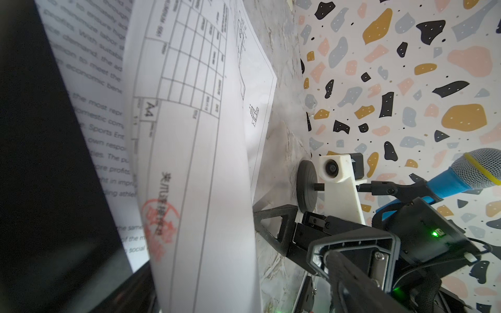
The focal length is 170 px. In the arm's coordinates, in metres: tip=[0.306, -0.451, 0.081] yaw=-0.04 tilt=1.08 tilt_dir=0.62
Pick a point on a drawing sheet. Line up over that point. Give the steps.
Drawing sheet: pixel (186, 98)
Going straight down, the gripper lands at: (172, 243)
Error right in the image ~ -0.037 m (measured parallel to the ground, though from here the point appears right of the landing spot)
Error up in the image ~ 0.075 m
Image right, in the arm's axes = (cos(yaw), sin(yaw)) = (cos(-0.04), sin(-0.04)) = (0.999, -0.040)
Image up, in the arm's axes = (-sin(yaw), cos(yaw)) = (0.040, 0.999)
Move = error right * image right + error up * image up = -0.037 * (0.999, -0.040) + 0.075 * (0.040, 0.999) = (-0.034, 0.076) m
Goal = tip + move = (0.306, -0.451) + (-0.034, 0.076) = (0.272, -0.375) m
Distance to move = sqrt((-0.034)**2 + 0.076**2) = 0.083 m
Lined up before moving (within 0.02 m)? 0.083 >= 0.02, so no
